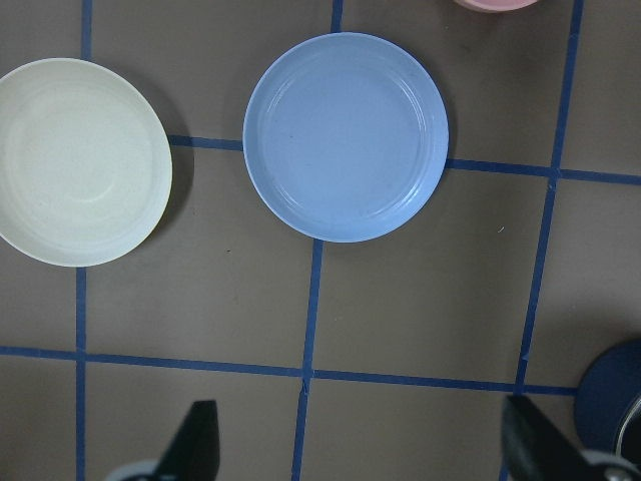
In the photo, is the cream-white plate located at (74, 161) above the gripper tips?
Yes.

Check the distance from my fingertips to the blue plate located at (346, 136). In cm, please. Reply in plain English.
Straight-line range from the fingertips to the blue plate located at (346, 136): 35.5 centimetres.

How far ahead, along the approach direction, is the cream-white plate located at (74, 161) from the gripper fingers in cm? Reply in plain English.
The axial distance from the jaws to the cream-white plate located at (74, 161) is 32.5 centimetres.

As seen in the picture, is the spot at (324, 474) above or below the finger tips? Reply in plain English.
The spot at (324, 474) appears below the finger tips in the picture.

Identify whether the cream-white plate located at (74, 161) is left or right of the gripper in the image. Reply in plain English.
To line up with the cream-white plate located at (74, 161), the gripper must shift left.

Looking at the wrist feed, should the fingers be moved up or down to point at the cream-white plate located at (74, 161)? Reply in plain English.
Pointing the TCP at the cream-white plate located at (74, 161) means moving it in the image up.

